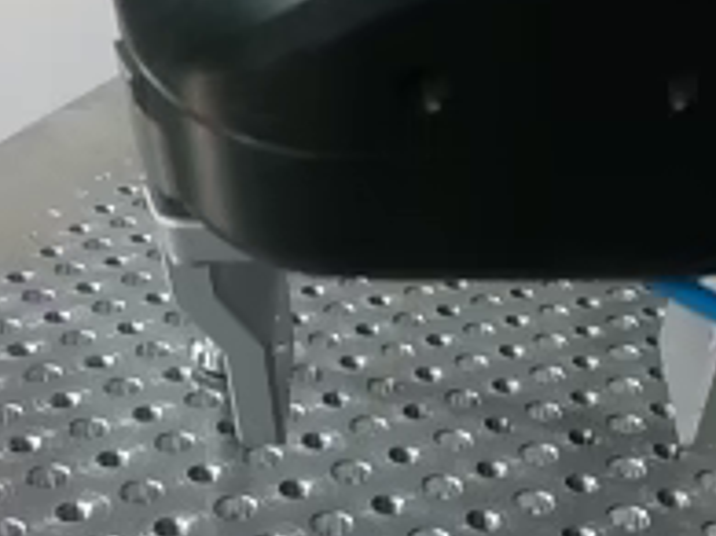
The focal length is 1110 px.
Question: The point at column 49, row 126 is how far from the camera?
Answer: 45.6 cm

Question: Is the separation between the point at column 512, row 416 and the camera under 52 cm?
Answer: yep

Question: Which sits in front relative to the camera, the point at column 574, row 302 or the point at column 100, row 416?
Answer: the point at column 100, row 416

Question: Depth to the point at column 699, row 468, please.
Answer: 25.1 cm

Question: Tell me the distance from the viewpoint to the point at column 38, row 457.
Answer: 23.9 cm

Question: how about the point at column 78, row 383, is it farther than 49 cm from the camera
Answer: nope

